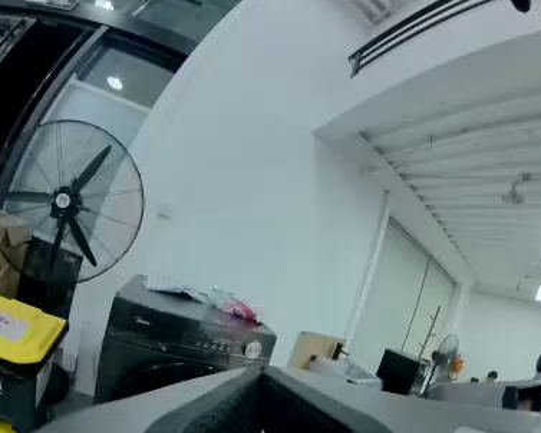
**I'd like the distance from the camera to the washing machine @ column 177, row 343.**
about 55 cm

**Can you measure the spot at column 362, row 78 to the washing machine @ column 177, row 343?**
about 208 cm

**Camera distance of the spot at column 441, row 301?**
about 349 cm

